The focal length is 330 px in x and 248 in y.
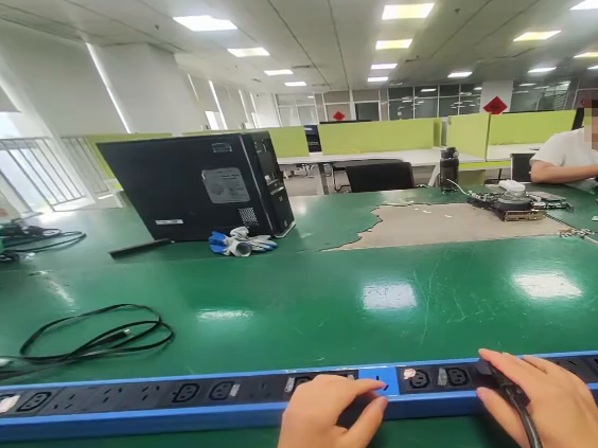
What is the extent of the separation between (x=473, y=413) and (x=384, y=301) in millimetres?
287

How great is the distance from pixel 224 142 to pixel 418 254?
62.1cm

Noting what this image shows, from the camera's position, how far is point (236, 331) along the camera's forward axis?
21.61 inches

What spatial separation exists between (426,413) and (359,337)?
18.4cm

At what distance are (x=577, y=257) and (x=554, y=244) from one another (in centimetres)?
9.3

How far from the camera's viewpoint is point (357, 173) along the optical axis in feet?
7.075

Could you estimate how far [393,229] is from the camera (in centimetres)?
99.2

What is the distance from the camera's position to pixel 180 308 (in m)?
0.660

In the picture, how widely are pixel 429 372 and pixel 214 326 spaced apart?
1.248 ft

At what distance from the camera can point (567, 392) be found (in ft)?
0.691

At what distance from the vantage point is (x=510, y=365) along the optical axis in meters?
0.259

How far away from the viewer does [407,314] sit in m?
0.502

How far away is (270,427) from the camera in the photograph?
1.027ft

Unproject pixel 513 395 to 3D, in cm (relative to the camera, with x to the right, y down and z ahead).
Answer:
(18.5, 19.7, 23.0)

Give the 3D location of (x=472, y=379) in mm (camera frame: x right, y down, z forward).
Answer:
(180, 216, 290)

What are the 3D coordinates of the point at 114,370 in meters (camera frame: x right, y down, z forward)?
(-0.256, 0.278, 0.499)

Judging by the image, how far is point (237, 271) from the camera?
0.825 meters
